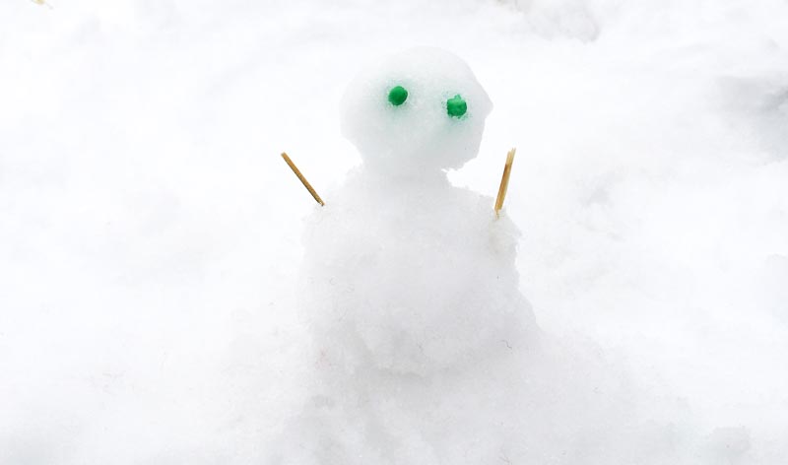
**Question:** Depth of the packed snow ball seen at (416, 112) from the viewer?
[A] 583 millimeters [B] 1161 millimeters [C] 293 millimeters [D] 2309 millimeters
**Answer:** [C]

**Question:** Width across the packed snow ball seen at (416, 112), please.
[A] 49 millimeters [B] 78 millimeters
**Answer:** [A]

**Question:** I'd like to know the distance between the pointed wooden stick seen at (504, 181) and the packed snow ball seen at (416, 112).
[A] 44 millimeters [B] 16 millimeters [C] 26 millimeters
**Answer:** [A]

